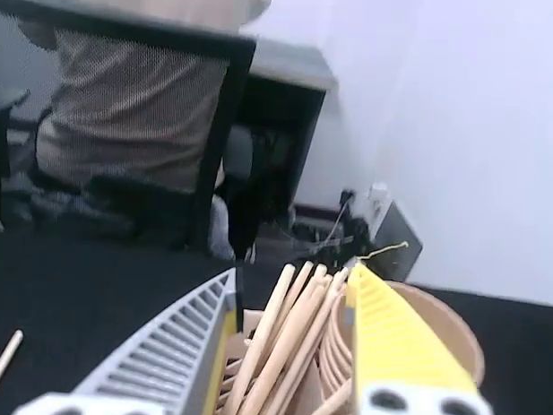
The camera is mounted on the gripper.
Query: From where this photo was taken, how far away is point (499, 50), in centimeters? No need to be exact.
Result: Roughly 100 cm.
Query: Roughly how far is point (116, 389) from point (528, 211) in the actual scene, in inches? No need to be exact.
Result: Roughly 38 in.
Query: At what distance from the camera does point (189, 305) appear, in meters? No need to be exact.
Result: Roughly 0.10 m.
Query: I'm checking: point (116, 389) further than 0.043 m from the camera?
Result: Yes.
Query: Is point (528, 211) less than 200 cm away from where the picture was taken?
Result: Yes.
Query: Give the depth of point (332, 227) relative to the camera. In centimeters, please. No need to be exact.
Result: Roughly 174 cm.
